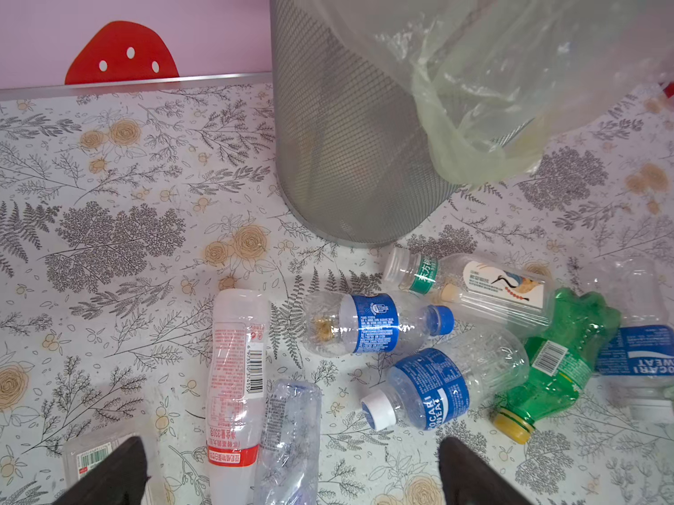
From the camera's view, if a tape measure were pulled out from the white-capped bottle at (449, 377) to reach the gripper, which way would it extend, right or left?
left

Moving sideways, through which edge could the white-capped bottle at (449, 377) leave the frame only after the longer trip: left or right?
left

